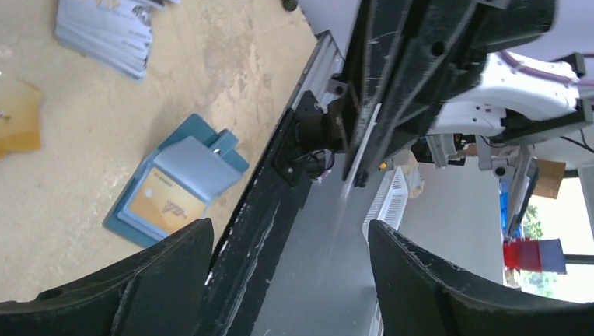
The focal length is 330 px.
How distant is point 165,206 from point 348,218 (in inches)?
18.42

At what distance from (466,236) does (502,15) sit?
8.740 ft

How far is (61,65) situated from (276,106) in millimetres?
328

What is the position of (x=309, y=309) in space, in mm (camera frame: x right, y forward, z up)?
(22, 591, -251)

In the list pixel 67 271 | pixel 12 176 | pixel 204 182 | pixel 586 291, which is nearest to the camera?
pixel 12 176

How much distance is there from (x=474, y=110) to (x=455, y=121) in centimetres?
3.0

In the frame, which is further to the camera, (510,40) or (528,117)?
(528,117)

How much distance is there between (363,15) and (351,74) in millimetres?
35

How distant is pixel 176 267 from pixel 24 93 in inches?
10.91

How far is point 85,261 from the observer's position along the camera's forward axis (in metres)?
0.318

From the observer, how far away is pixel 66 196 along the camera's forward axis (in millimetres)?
310

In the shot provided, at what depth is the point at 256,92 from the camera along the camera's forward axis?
21.60 inches

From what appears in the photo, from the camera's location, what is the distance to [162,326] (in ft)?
0.310

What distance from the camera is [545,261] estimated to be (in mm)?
2298

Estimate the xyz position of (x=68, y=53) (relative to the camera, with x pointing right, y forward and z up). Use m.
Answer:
(-0.219, 0.324, 0.110)

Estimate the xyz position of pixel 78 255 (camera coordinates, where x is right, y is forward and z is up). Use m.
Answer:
(-0.203, 0.313, -0.081)

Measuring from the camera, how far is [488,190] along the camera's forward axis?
2658mm

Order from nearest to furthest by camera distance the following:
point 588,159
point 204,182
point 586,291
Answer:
point 204,182 < point 586,291 < point 588,159

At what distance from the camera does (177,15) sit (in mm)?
435

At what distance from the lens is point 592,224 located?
7.931ft

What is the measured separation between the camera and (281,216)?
21.81 inches

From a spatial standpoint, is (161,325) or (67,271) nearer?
(161,325)

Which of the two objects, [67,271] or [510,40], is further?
[67,271]
